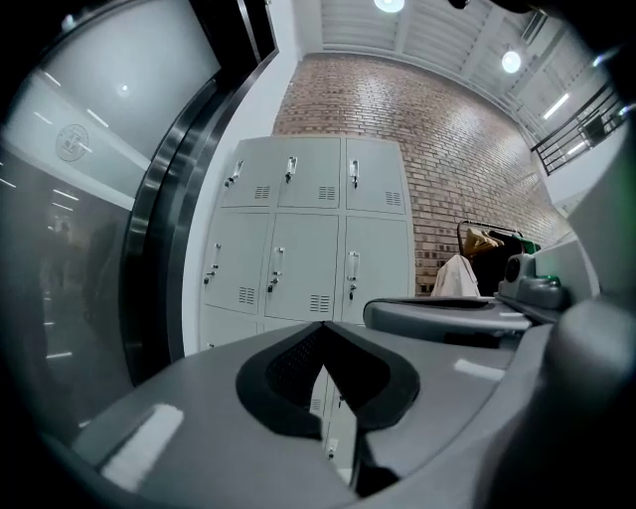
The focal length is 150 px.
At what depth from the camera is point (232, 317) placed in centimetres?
53.8

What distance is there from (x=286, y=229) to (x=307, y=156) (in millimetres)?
381

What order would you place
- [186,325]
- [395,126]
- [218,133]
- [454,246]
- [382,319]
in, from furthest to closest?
[395,126], [454,246], [218,133], [186,325], [382,319]

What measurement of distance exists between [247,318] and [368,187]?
746 mm

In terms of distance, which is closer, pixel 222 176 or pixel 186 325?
pixel 186 325

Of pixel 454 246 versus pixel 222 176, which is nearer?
pixel 222 176

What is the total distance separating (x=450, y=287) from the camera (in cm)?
66.5

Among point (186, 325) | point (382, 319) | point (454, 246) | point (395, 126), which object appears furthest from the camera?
point (395, 126)

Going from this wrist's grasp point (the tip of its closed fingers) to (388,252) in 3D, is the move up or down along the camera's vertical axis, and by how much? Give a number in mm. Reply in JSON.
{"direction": "up", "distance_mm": 54}

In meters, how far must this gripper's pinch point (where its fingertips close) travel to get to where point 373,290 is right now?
0.480

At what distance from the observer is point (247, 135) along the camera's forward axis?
81.9 cm

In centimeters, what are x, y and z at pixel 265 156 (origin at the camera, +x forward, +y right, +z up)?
(66.4, -26.9, 48.8)

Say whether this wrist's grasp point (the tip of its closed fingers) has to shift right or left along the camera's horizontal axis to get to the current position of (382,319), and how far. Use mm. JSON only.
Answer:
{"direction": "right", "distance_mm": 30}

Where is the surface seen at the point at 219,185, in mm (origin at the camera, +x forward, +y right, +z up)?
(646, -508, 342)

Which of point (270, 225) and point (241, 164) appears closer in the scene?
point (270, 225)

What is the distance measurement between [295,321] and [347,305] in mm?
202

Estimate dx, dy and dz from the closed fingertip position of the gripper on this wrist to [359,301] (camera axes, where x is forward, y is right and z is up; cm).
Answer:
(42.3, 14.3, -13.2)

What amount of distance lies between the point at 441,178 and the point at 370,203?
1101 millimetres

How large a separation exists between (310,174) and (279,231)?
29.5 cm

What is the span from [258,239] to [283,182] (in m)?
0.279

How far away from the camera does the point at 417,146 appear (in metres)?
1.109

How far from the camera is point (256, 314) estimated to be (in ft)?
1.765

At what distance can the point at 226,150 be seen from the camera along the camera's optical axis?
648 millimetres

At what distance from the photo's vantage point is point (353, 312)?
52.7cm

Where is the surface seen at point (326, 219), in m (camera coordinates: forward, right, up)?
(0.592, 0.031, 0.133)

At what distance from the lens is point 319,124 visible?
1.191 meters

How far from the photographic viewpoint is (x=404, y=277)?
0.538 metres
